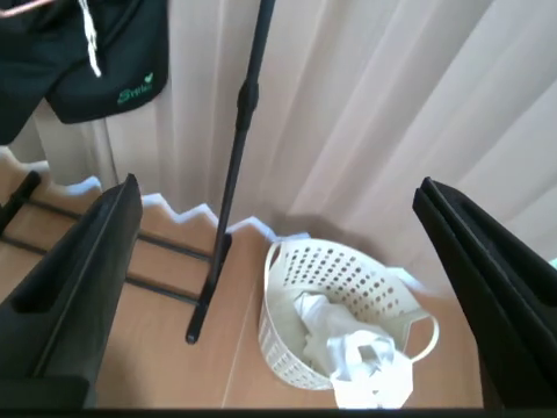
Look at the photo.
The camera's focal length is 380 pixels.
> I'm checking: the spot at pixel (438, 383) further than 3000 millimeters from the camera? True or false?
False.
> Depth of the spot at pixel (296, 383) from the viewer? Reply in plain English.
Somewhere near 1142 millimeters.
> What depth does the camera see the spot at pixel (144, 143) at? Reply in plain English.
Depth: 1196 millimeters.
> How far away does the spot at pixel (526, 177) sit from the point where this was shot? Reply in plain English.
1003 millimeters, roughly.
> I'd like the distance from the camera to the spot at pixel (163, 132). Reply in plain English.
I'd estimate 1134 millimeters.
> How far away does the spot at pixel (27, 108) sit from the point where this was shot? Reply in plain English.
The spot at pixel (27, 108) sits about 692 millimeters away.
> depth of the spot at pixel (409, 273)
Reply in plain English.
About 1482 millimeters.
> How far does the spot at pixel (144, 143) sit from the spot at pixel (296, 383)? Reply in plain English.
~891 millimeters
